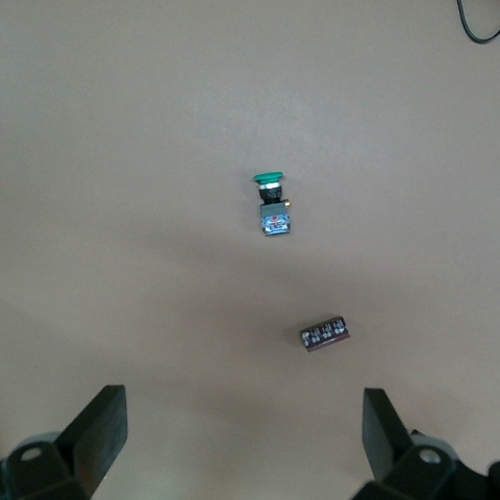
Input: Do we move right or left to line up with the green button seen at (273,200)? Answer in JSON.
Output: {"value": "right"}
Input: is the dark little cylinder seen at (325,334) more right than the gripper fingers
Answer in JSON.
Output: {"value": true}
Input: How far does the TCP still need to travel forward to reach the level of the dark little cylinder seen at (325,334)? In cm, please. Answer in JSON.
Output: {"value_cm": 36.9}
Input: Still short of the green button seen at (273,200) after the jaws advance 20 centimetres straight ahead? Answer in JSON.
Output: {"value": true}
